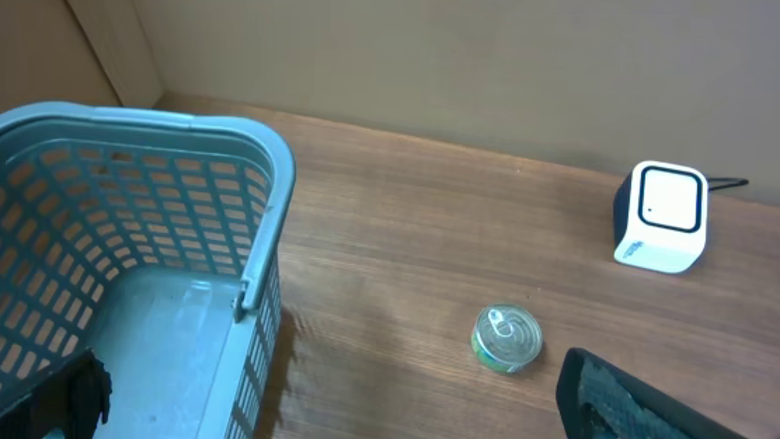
Prompt: What does the can measure across? (Unit: millimetres) Digits only.
Response: 79

